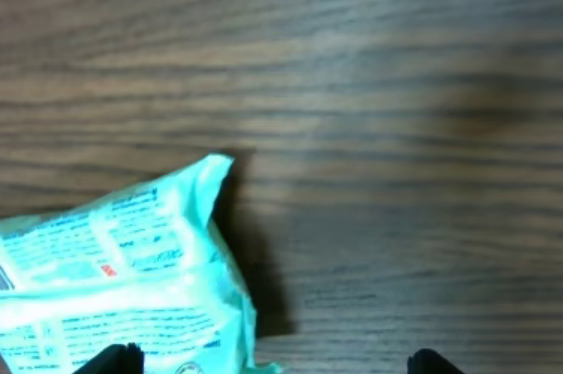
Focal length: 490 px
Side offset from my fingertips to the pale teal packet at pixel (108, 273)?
Roughly 5.4 cm left.

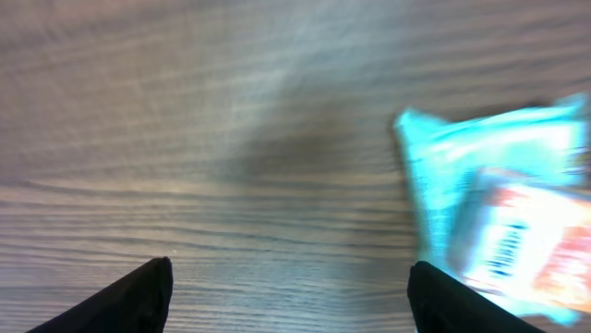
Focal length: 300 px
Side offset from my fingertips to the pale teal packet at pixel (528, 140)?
Roughly 10.3 cm right.

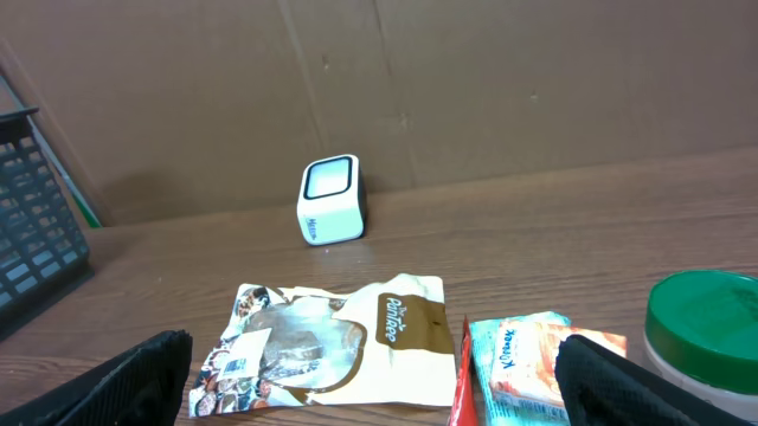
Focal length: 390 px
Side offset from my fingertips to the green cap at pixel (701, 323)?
Roughly 16.5 cm right.

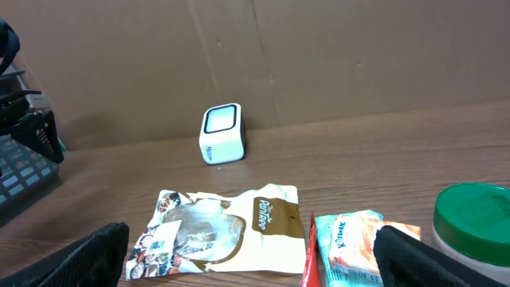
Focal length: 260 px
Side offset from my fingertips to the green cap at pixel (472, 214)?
Roughly 16.7 cm right.

